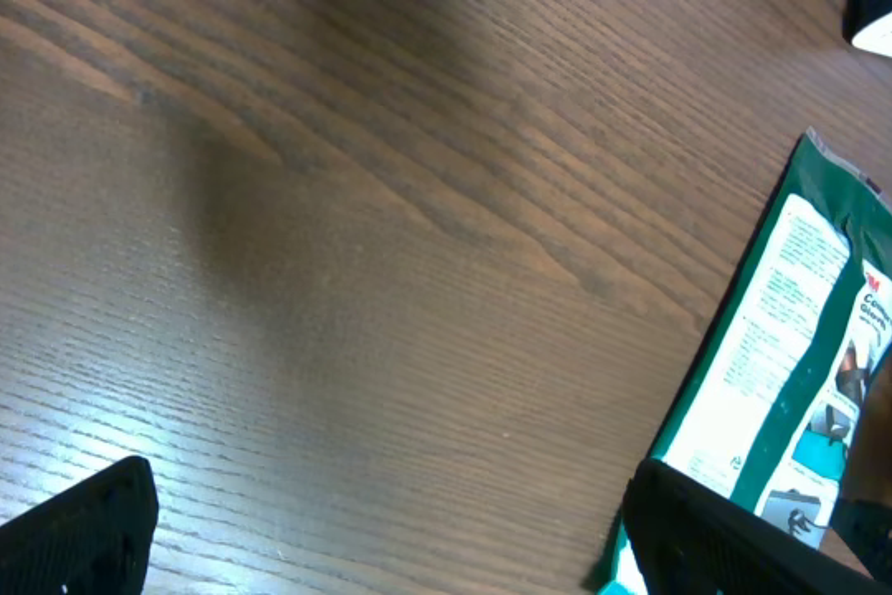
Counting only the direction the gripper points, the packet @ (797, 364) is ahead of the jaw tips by 196 mm.
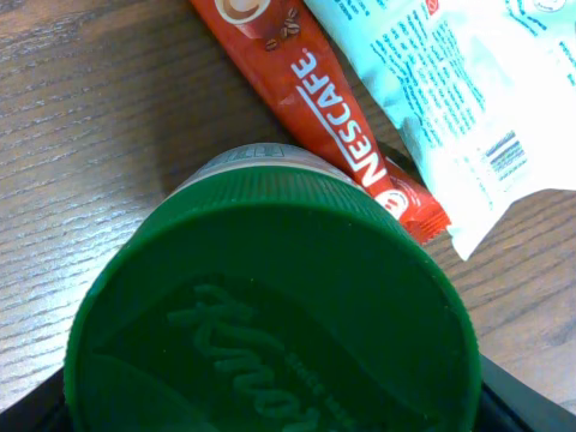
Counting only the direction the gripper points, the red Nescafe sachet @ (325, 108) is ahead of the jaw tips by 56 mm.
